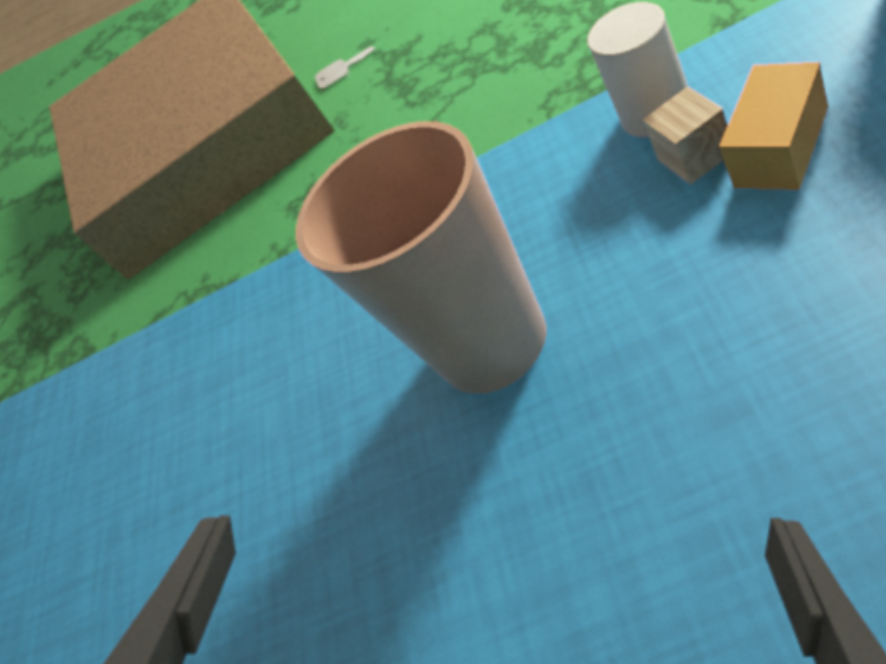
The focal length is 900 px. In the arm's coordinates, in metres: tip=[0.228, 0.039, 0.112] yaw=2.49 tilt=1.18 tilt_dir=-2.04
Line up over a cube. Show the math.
Cube: pixel (688, 133)
Spot straight below the gripper: below the picture
Gap right in the picture ≈ 0.032 m
Gap up in the picture ≈ 0.243 m
Picture right, in the arm's axes = (cos(yaw), sin(yaw)) = (cos(2.49), sin(2.49)) = (-0.795, 0.606)
Picture up, in the arm's axes = (-sin(yaw), cos(yaw)) = (-0.606, -0.795)
Move = gap right × picture right + gap up × picture up = 0.032 × (-0.795, 0.606) + 0.243 × (-0.606, -0.795) = (-0.173, -0.174) m
Goal = tip + move = (0.228, 0.039) + (-0.173, -0.174) = (0.055, -0.135) m
Distance to move = √((-0.173)² + (-0.174)²) = 0.245 m
Lined up before moving (within 0.02 m)? 0.245 ≥ 0.02, so no
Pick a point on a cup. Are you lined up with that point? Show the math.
Cup: pixel (441, 274)
Spot straight below the gripper: below the picture
Gap right in the picture ≈ -0.057 m
Gap up in the picture ≈ 0.148 m
Picture right, in the arm's axes = (cos(yaw), sin(yaw)) = (cos(2.49), sin(2.49)) = (-0.795, 0.606)
Picture up, in the arm's axes = (-sin(yaw), cos(yaw)) = (-0.606, -0.795)
Move = gap right × picture right + gap up × picture up = -0.057 × (-0.795, 0.606) + 0.148 × (-0.606, -0.795) = (-0.044, -0.152) m
Goal = tip + move = (0.228, 0.039) + (-0.044, -0.152) = (0.184, -0.113) m
Distance to move = √((-0.044)² + (-0.152)²) = 0.158 m
Lined up (within 0.02 m)? 0.158 ≥ 0.02, so no
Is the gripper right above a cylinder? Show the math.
Cylinder: pixel (636, 63)
Spot straight below the gripper: below the picture
Gap right in the picture ≈ 0.018 m
Gap up in the picture ≈ 0.280 m
Picture right, in the arm's axes = (cos(yaw), sin(yaw)) = (cos(2.49), sin(2.49)) = (-0.795, 0.606)
Picture up, in the arm's axes = (-sin(yaw), cos(yaw)) = (-0.606, -0.795)
Move = gap right × picture right + gap up × picture up = 0.018 × (-0.795, 0.606) + 0.280 × (-0.606, -0.795) = (-0.184, -0.212) m
Goal = tip + move = (0.228, 0.039) + (-0.184, -0.212) = (0.044, -0.173) m
Distance to move = √((-0.184)² + (-0.212)²) = 0.281 m
Lined up (within 0.02 m)? 0.281 ≥ 0.02, so no
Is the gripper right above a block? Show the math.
Block: pixel (775, 126)
Spot straight below the gripper: below the picture
Gap right in the picture ≈ 0.068 m
Gap up in the picture ≈ 0.231 m
Picture right, in the arm's axes = (cos(yaw), sin(yaw)) = (cos(2.49), sin(2.49)) = (-0.795, 0.606)
Picture up, in the arm's axes = (-sin(yaw), cos(yaw)) = (-0.606, -0.795)
Move = gap right × picture right + gap up × picture up = 0.068 × (-0.795, 0.606) + 0.231 × (-0.606, -0.795) = (-0.194, -0.142) m
Goal = tip + move = (0.228, 0.039) + (-0.194, -0.142) = (0.034, -0.103) m
Distance to move = √((-0.194)² + (-0.142)²) = 0.240 m
Lined up (within 0.02 m)? 0.240 ≥ 0.02, so no
